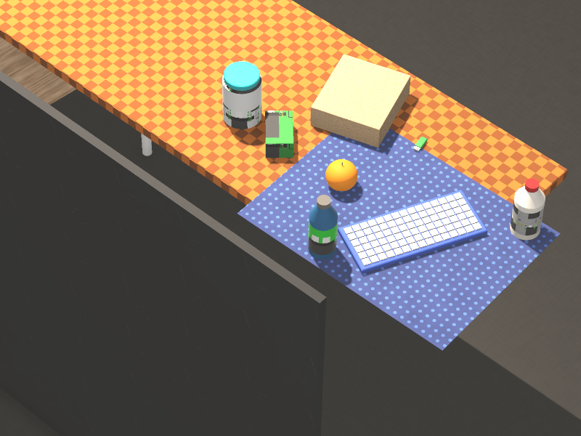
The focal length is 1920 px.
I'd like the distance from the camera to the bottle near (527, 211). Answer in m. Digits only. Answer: 4.12
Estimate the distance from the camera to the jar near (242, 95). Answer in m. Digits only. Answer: 4.31
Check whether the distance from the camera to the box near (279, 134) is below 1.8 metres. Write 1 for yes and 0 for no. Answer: 0
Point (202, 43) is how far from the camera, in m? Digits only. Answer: 4.58
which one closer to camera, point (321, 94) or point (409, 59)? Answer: point (321, 94)
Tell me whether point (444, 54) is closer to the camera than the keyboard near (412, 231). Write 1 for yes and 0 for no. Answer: 0
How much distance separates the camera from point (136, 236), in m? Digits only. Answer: 3.99
